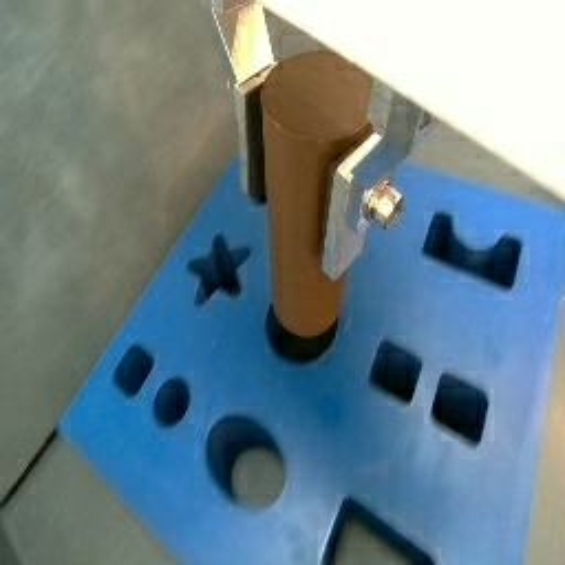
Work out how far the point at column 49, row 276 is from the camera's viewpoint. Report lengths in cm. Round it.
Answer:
26
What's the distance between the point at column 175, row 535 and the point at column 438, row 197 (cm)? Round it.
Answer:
21
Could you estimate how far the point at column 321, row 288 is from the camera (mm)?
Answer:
174
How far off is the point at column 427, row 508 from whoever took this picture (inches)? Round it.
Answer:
6
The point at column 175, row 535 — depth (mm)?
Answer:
166
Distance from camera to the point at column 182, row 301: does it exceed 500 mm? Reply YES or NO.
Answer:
NO
